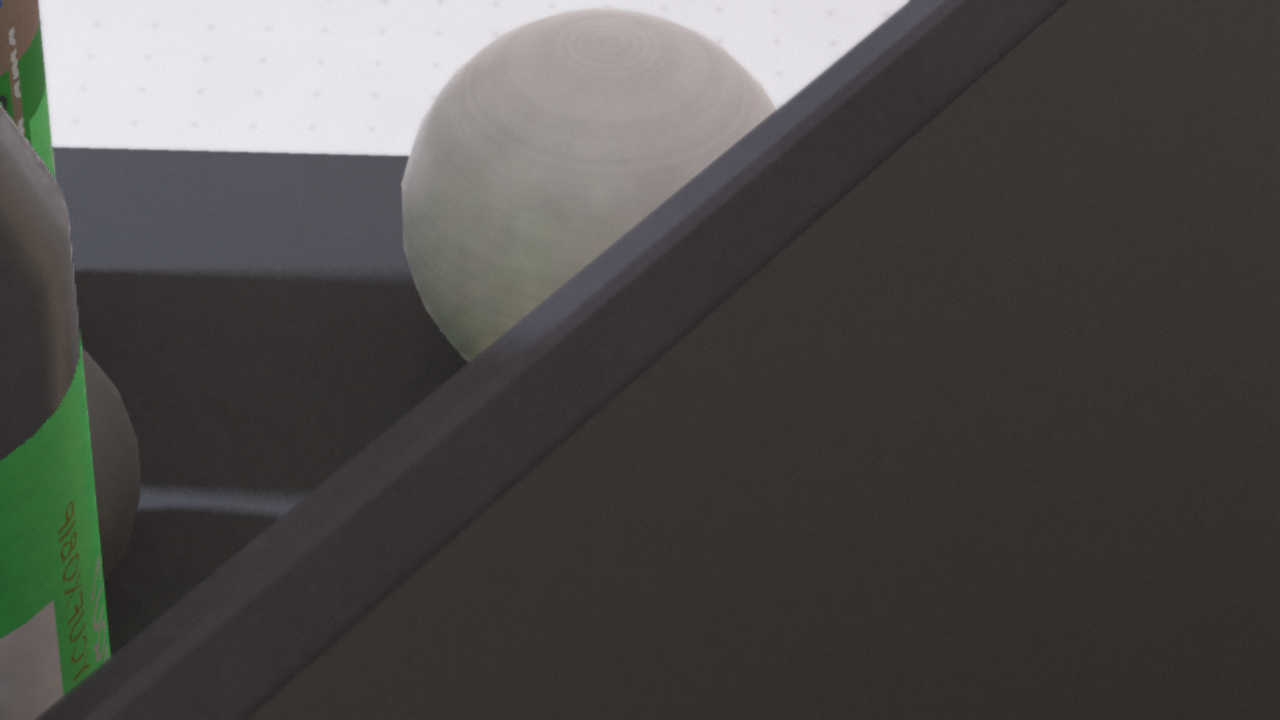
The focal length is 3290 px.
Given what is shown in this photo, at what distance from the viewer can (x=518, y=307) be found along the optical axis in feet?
1.83

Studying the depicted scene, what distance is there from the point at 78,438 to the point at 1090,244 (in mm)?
138

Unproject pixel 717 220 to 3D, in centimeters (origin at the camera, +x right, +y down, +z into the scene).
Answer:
(0.8, -1.4, 32.3)

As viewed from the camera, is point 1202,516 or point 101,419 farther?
point 101,419

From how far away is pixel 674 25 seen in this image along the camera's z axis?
1.890ft

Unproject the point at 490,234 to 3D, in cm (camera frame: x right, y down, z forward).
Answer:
(-2.5, -2.1, 55.6)

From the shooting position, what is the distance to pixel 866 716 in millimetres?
337

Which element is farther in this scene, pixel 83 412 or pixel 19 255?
pixel 83 412

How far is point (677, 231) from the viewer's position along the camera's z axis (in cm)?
32.0

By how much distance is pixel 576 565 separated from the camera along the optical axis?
0.31 m

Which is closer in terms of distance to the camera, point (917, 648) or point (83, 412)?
point (917, 648)

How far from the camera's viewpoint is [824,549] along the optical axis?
1.092ft

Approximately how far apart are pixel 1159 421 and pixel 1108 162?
0.03 m

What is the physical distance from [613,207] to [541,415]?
248 millimetres

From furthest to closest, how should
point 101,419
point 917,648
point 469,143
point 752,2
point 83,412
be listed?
1. point 752,2
2. point 469,143
3. point 101,419
4. point 83,412
5. point 917,648

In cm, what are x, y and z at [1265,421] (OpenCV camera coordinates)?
(7.5, 0.7, 39.5)

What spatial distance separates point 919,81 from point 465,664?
0.295 feet

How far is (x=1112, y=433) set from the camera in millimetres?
371

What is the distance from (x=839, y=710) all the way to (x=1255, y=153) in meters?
0.10

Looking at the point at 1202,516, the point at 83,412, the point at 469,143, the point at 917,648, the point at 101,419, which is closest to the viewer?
the point at 917,648

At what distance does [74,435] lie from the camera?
16.71 inches

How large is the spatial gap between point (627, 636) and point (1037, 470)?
6.8 centimetres

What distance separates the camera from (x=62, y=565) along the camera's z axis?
43.0 centimetres
